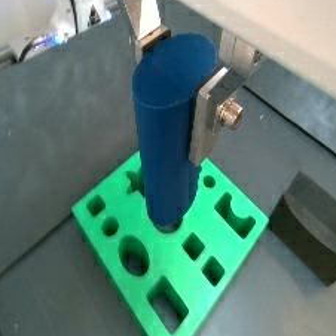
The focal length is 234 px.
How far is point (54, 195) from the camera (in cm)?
40.1
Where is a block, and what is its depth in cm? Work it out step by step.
Position in the image: (168, 250)
Edge pixels: (120, 287), (235, 187)
Size in pixels = sqrt((235 - 120)^2 + (287 - 187)^2) = 152 px
Actual size: about 22.7 cm
Distance from the camera = focal length * actual size / size in pixels = 234 * 22.7 / 152 = 34.9 cm
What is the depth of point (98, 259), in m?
0.379
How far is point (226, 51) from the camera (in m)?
0.107
